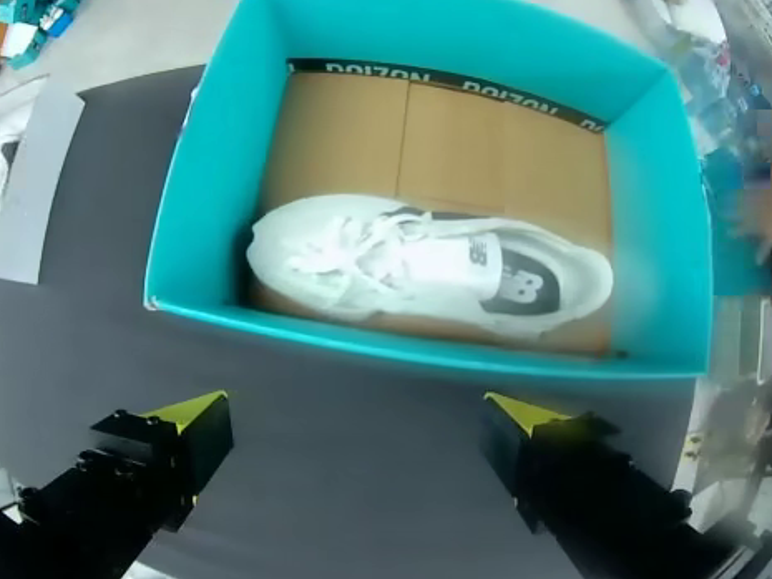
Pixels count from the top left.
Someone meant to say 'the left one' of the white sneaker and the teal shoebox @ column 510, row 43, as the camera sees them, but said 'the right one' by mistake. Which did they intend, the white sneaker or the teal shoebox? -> the white sneaker
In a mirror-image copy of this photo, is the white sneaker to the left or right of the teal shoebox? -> right
